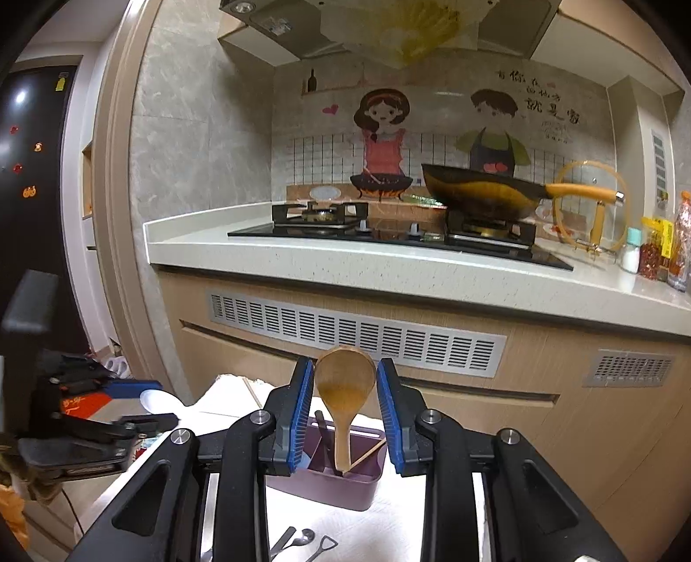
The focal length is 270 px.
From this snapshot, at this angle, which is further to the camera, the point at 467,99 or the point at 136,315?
the point at 467,99

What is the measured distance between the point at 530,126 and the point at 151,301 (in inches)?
50.68

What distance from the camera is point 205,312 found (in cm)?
56.7

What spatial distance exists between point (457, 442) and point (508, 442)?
17mm

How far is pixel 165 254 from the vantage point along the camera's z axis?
52.8cm

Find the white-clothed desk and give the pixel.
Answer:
[390, 532]

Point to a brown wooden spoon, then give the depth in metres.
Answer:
(344, 392), 0.127 metres

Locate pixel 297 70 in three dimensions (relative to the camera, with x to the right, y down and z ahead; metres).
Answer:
(-0.194, -0.872, 0.851)

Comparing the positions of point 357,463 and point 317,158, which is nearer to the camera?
point 357,463

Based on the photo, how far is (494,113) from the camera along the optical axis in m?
0.683

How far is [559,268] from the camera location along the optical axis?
343 mm

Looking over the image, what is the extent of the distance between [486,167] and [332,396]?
0.905 meters

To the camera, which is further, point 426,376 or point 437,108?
point 437,108

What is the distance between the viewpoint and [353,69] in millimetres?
789

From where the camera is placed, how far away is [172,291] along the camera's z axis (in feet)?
1.961

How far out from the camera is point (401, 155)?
84.8cm

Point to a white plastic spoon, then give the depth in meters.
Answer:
(160, 401), 0.184 meters

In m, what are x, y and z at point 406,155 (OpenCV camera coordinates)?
(0.210, -0.433, 0.841)

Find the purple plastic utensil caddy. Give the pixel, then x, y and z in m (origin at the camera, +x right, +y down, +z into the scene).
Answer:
(342, 484), at (-0.004, 0.256, 0.270)

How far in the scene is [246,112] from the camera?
81.0cm

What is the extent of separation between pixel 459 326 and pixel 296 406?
0.350m
